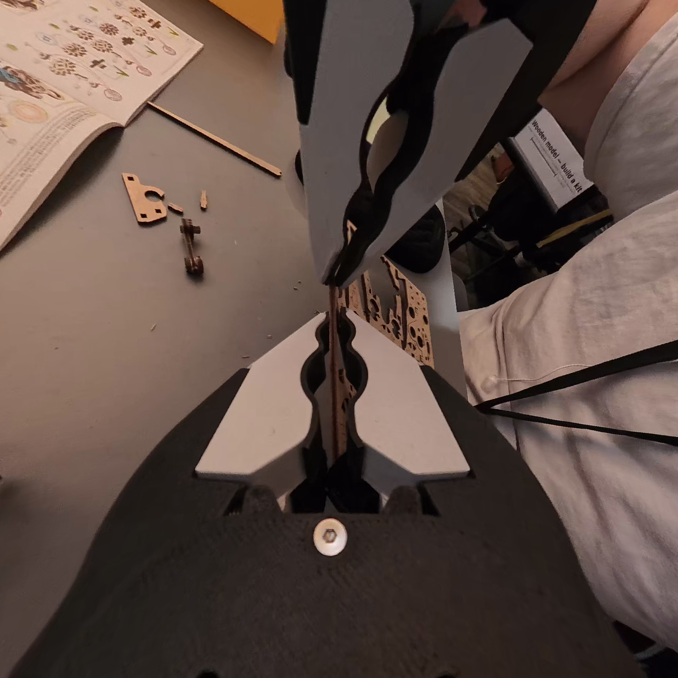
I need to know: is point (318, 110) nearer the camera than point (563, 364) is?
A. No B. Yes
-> B.
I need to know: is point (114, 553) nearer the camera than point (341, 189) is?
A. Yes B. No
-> A.
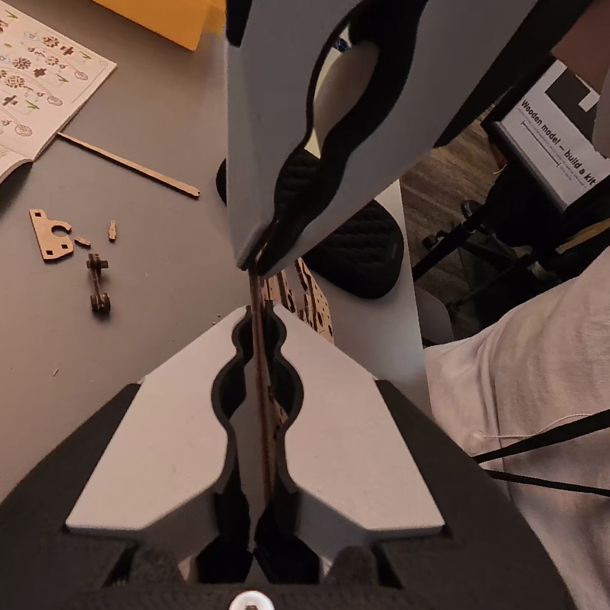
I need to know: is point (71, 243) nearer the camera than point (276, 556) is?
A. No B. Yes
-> A.
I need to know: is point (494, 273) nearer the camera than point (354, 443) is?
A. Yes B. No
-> B.
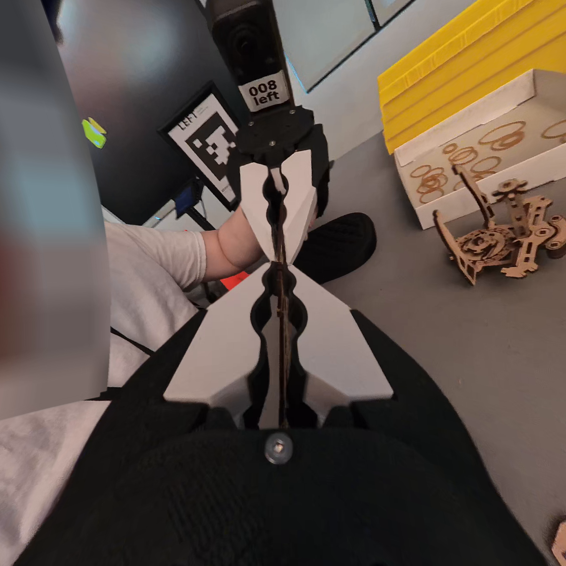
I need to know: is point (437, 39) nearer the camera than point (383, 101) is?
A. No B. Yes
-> B.
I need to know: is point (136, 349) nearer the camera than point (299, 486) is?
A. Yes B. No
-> B.
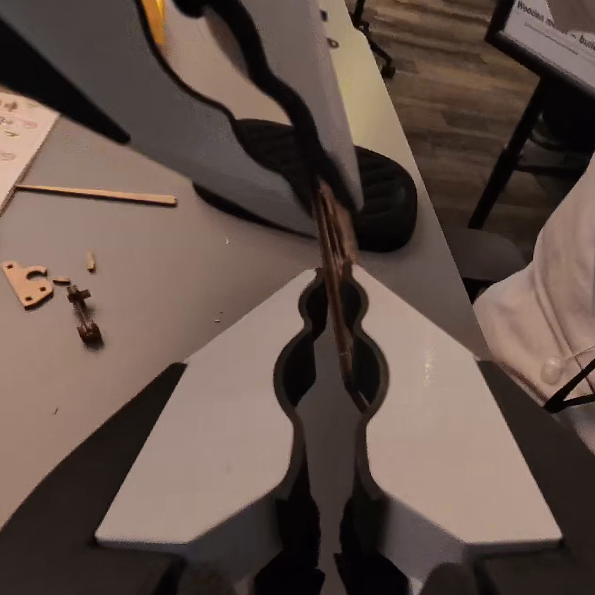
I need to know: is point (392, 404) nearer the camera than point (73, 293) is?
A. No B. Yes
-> B.
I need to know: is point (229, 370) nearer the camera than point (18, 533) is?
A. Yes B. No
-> B.
